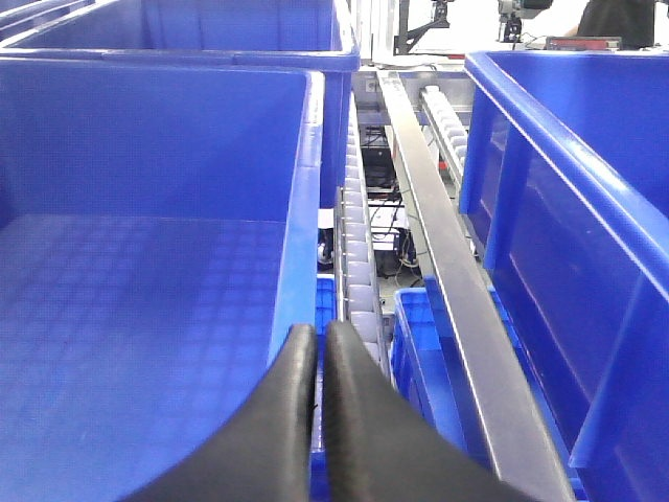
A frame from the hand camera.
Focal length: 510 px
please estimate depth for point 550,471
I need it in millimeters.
Point 550,471 sits about 256 mm away.
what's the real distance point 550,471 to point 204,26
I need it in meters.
Somewhere around 0.845 m.
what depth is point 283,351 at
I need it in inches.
It's 3.9 in away.
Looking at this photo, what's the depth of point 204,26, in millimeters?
Around 888 mm.
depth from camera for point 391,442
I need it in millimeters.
Around 71 mm.
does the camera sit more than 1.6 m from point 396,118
No
